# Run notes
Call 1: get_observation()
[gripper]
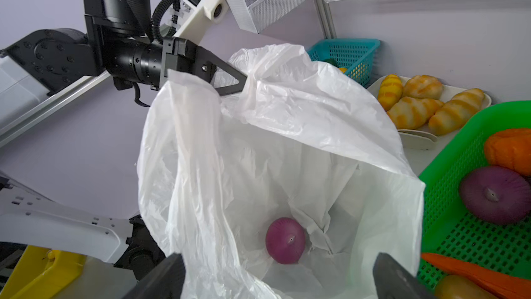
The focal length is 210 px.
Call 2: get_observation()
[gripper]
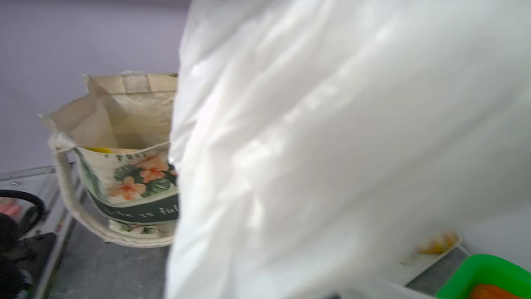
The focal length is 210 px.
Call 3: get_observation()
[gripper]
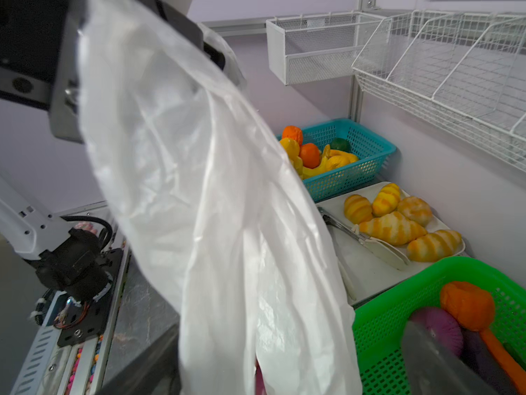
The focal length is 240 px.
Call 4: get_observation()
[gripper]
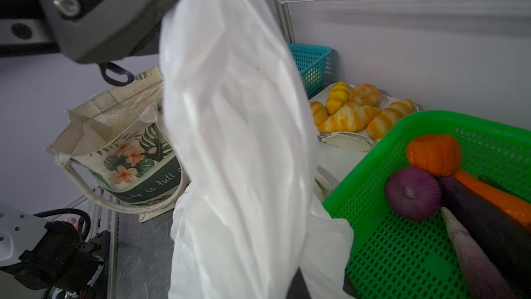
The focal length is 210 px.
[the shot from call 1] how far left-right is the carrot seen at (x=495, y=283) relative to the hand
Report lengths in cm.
Right: 25.4 cm
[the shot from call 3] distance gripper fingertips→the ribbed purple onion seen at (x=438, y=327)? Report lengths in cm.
35.1 cm
